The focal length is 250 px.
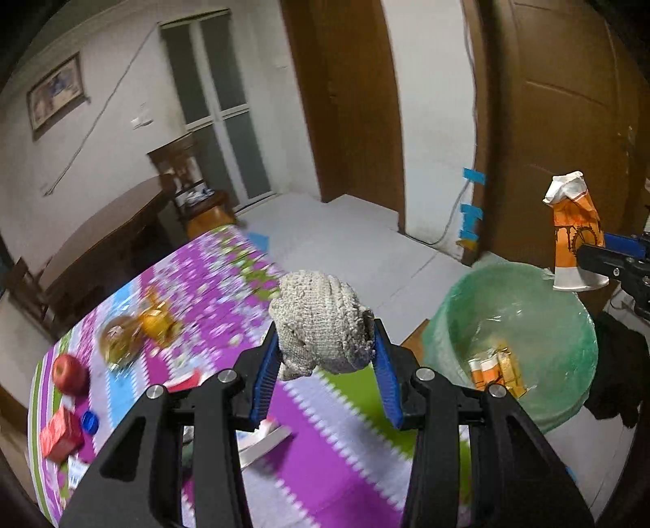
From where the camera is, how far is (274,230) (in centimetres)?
196.5

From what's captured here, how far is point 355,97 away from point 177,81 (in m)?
1.535

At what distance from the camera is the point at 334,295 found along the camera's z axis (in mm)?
100

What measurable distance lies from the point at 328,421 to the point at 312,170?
7.011 feet

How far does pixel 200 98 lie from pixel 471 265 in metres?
2.498

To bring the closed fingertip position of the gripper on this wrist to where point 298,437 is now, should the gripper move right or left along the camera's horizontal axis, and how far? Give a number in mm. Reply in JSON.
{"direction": "left", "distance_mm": 26}

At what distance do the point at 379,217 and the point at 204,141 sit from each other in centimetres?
169.6

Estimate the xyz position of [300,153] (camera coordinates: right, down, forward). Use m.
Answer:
(-0.249, -1.053, 2.087)

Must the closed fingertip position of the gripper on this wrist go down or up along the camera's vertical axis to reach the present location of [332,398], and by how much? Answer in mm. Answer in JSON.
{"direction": "down", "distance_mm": 86}

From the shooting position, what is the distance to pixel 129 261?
3.310 feet

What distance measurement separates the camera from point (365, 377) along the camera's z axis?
222 millimetres

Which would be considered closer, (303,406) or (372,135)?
(303,406)

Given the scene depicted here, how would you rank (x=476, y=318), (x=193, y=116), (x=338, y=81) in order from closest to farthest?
1. (x=476, y=318)
2. (x=338, y=81)
3. (x=193, y=116)

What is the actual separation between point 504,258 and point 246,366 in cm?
164.1

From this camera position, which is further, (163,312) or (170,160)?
(170,160)

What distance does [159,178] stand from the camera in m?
1.314

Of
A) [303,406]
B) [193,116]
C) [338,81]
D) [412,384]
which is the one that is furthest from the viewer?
[193,116]

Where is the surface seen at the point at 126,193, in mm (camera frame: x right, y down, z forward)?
(-1482, -559, 1334)

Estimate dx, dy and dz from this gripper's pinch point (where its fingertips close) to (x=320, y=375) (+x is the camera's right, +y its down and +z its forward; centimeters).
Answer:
(-0.6, 7.0, 10.2)

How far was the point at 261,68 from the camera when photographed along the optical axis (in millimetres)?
1711

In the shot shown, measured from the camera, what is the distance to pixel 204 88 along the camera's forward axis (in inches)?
62.37

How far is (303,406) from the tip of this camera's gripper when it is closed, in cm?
12.5

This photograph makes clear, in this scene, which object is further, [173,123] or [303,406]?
[173,123]

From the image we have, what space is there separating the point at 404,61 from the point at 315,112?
0.961 meters

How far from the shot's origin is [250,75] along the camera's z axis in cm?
171.8

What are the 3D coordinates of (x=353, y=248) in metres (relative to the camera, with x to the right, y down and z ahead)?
(0.171, -0.138, 1.618)

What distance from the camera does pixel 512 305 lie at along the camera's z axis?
0.320 metres
